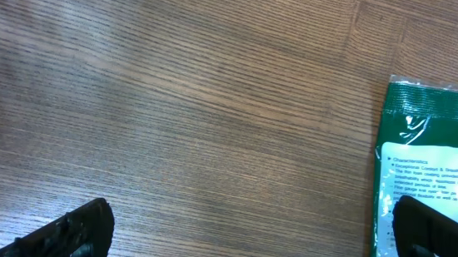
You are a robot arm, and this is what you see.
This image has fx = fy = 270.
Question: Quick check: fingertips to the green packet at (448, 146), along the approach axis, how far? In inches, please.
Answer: 3.4 inches

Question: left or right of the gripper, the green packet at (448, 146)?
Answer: Right

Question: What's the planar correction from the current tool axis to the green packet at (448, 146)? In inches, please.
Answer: Right 5.3 inches, then down 1.1 inches

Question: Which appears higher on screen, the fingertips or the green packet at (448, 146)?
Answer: The green packet at (448, 146)

